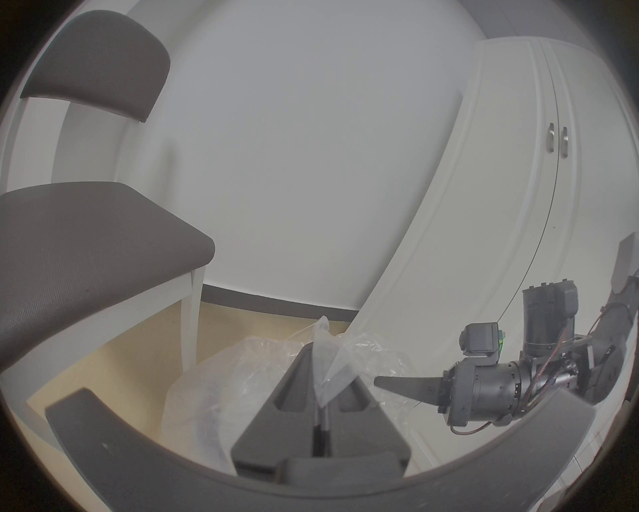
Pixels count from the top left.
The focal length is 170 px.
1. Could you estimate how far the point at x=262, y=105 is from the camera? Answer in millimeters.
430 millimeters
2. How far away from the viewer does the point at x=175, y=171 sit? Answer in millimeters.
422 millimeters
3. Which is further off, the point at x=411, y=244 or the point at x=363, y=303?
the point at x=363, y=303
